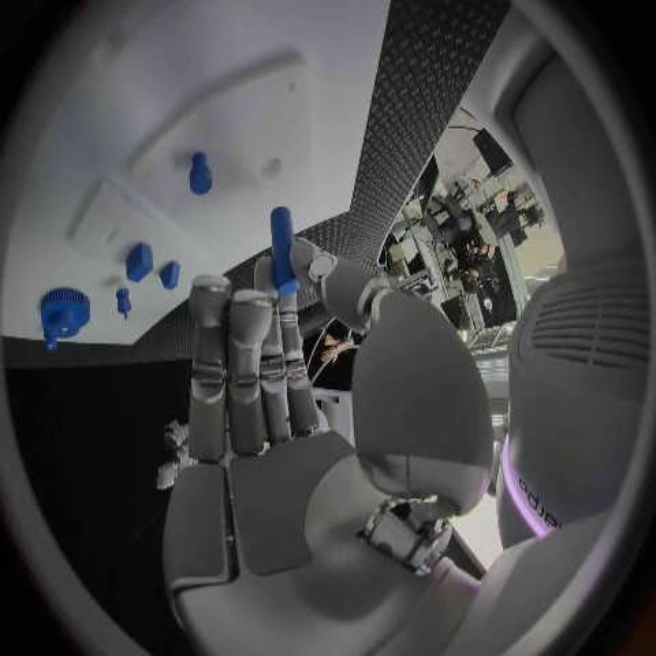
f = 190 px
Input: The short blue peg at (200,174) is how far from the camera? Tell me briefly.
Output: It's 70mm away.
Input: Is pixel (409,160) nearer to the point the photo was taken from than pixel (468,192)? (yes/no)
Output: Yes.
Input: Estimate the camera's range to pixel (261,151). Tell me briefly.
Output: Looks like 101mm.
